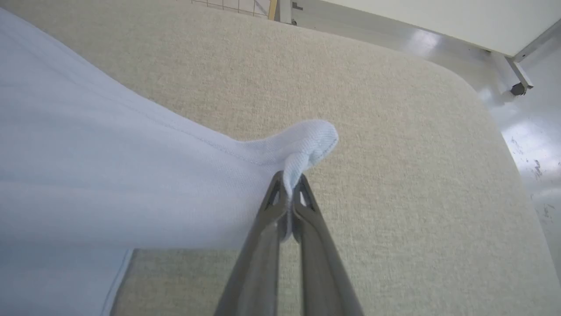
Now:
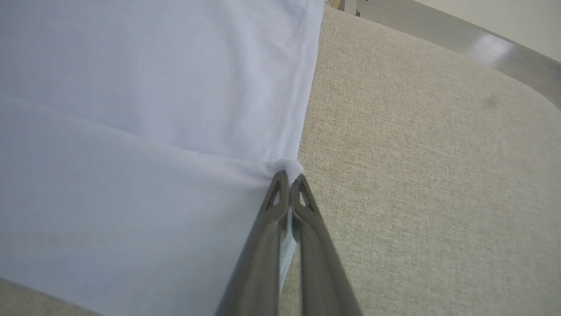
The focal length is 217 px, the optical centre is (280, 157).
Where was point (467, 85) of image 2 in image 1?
[377, 68]
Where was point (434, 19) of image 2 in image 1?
[369, 22]
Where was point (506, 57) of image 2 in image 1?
[437, 47]
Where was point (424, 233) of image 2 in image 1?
[340, 191]
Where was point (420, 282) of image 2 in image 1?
[340, 232]
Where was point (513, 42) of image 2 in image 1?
[440, 34]
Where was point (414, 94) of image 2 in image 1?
[328, 79]
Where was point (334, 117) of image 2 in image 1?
[254, 105]
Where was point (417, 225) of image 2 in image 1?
[334, 185]
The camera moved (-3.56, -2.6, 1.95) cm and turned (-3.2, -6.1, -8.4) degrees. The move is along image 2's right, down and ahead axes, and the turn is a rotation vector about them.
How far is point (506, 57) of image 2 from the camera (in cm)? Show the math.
Same point in image 1: (437, 47)
Lens distortion: too large to triangulate
Depth by eye ~ 83.5 cm
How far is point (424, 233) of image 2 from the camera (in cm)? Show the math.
Same point in image 1: (340, 191)
Lens distortion: small
Without the rotation = (340, 191) rotated by (3.2, 6.1, 8.4) degrees = (360, 190)
Parallax in x = 360 - 424 = -64 px
Pixels from centre = 360 - 280 = 80 px
Depth = (focal length * move right - pixels from centre * move ahead) / parallax = (217 * (-3.56) - 80 * 1.95) / (-64) = (-772.52 - 156) / (-64) = -928.52 / (-64) = 14.5 cm
